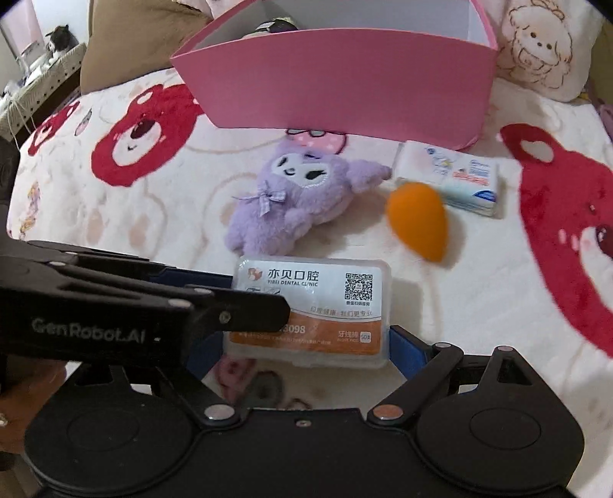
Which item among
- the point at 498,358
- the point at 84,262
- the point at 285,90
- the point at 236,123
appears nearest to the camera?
the point at 498,358

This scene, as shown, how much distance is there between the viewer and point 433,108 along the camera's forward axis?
0.177 meters

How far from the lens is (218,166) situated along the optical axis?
259mm

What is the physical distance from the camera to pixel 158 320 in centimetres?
6.9

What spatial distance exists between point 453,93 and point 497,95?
15.3 centimetres

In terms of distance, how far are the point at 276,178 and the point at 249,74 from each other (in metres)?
0.113

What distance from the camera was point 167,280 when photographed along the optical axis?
14.7cm

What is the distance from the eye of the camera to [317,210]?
0.178 meters

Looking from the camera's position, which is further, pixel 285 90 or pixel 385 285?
pixel 285 90

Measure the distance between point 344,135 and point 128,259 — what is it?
207 millimetres

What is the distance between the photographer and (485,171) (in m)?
0.173

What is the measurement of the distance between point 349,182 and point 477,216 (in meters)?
0.099

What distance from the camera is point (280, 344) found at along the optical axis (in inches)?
5.37

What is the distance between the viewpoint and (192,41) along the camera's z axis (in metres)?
0.215

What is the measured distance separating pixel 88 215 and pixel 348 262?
0.325 metres

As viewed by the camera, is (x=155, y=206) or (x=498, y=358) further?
(x=155, y=206)

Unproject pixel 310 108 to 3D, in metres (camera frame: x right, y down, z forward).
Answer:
(0.006, -0.140, 0.229)

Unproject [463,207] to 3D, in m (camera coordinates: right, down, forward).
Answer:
(0.116, -0.042, 0.182)

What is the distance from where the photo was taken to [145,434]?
0.143 feet

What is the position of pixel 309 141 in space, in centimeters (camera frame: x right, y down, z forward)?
(0.5, -11.5, 24.6)

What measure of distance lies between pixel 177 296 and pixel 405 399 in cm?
7.8

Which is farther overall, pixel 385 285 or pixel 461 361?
pixel 385 285

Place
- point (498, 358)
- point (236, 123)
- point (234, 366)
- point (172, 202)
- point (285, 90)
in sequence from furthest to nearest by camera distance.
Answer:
point (236, 123) > point (172, 202) > point (285, 90) > point (234, 366) > point (498, 358)
